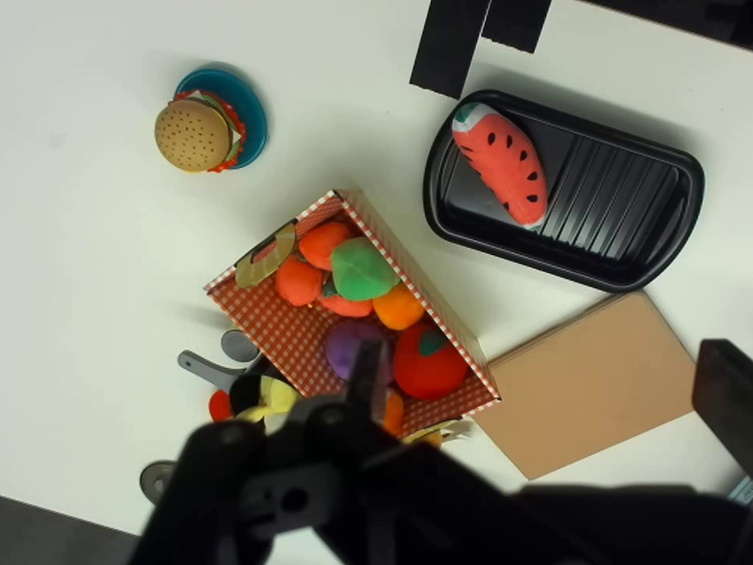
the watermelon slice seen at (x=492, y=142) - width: 2.1 in
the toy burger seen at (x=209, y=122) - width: 3.9 in
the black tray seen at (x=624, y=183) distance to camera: 21.7 in
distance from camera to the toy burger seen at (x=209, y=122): 20.8 in
